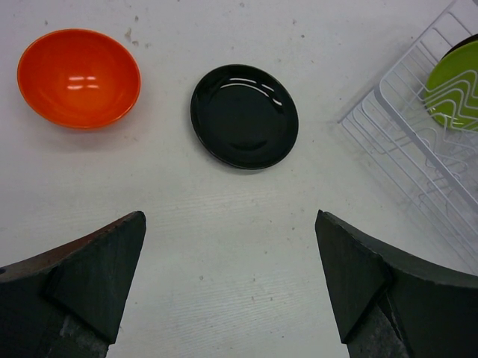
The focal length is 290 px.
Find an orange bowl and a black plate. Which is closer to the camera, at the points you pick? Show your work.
Orange bowl: at (79, 78), depth ~ 32.1 cm
Black plate: at (244, 115), depth ~ 39.7 cm
Comparison: 32.1 < 39.7
Closer: orange bowl
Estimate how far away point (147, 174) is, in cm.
34.7
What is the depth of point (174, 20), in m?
0.407
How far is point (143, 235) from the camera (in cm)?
14.4
